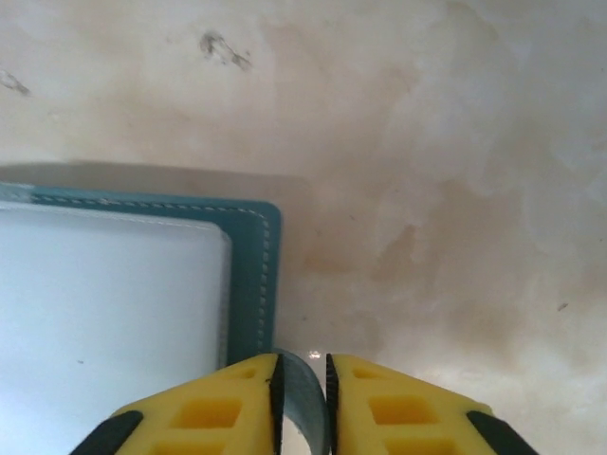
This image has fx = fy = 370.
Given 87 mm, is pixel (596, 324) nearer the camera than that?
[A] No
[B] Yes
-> A
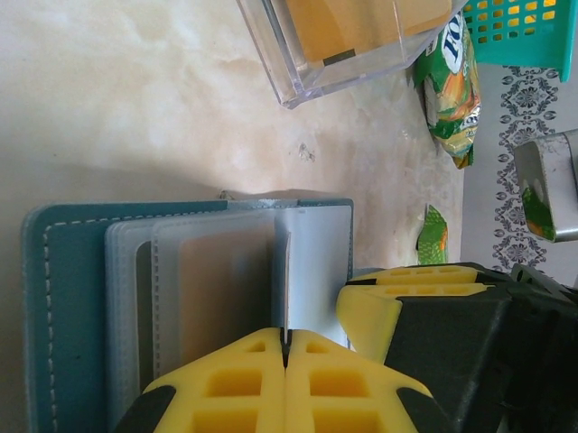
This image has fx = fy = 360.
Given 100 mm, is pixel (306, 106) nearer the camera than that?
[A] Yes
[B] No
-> B
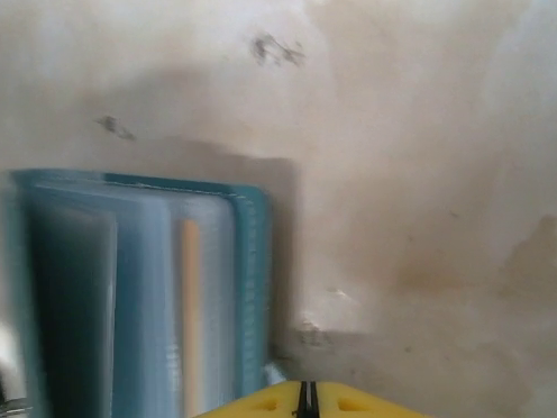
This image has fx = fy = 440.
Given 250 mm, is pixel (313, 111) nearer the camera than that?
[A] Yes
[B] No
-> A
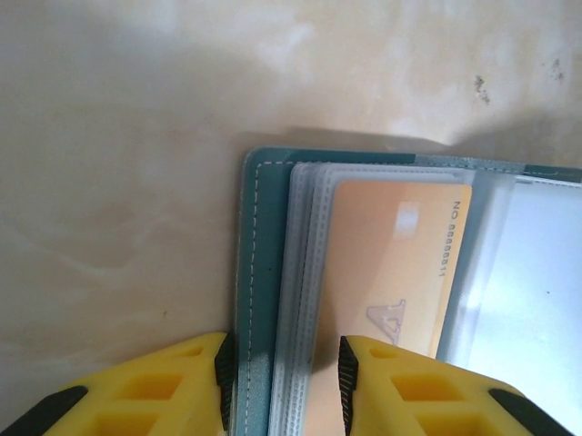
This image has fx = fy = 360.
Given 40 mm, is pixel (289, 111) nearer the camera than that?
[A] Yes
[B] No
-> B
